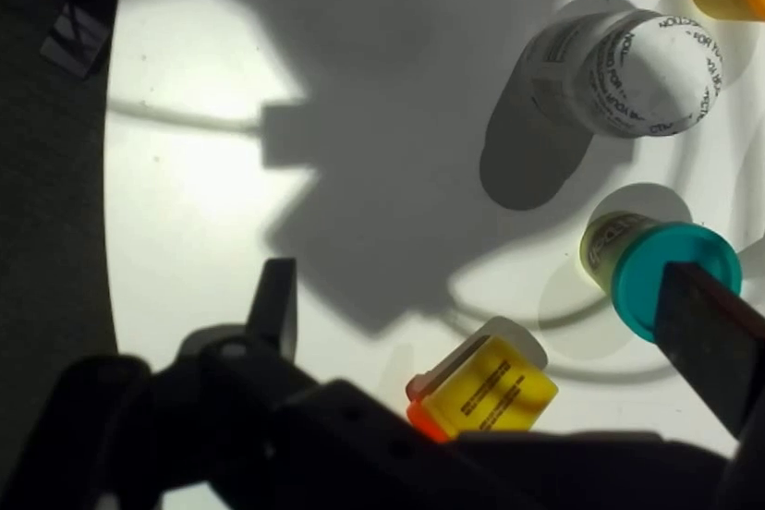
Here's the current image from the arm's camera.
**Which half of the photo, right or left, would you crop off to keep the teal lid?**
left

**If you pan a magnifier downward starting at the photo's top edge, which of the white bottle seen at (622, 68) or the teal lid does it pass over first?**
the white bottle

